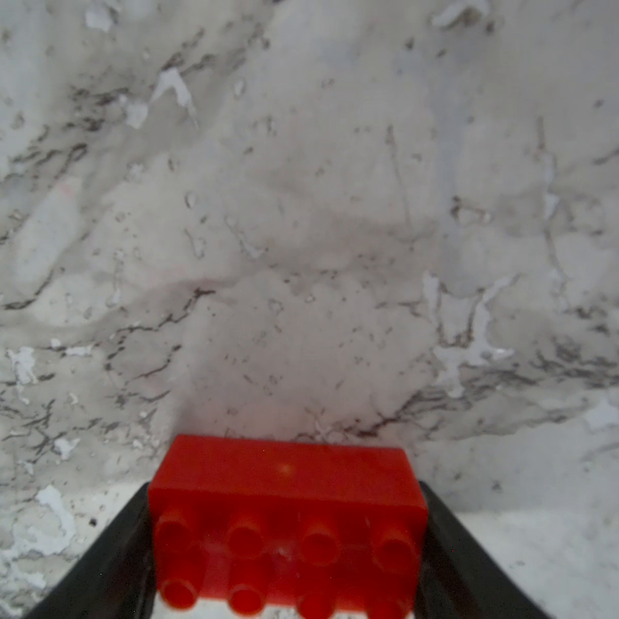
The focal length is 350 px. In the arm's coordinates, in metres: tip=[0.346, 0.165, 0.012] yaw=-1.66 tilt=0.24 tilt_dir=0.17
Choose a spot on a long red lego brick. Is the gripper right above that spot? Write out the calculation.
Long red lego brick: at (286, 514)
Where the gripper would land: (276, 505)
Gap right in the picture ≈ 0.003 m
Gap up in the picture ≈ 0.010 m (measured in the arm's xy plane; from this camera angle, the point appears below the landing spot)
Picture right, in the arm's axes = (cos(yaw), sin(yaw)) = (cos(-1.66), sin(-1.66)) = (-0.089, -0.996)
Picture up, in the arm's axes = (-sin(yaw), cos(yaw)) = (0.996, -0.089)
Move = gap right × picture right + gap up × picture up = 0.003 × (-0.089, -0.996) + 0.010 × (0.996, -0.089) = (0.010, -0.004) m
Goal = tip + move = (0.346, 0.165) + (0.010, -0.004) = (0.356, 0.161) m
Distance to move = √(0.010² + (-0.004)²) = 0.011 m
Lined up (within 0.02 m)? 0.011 < 0.02, so yes
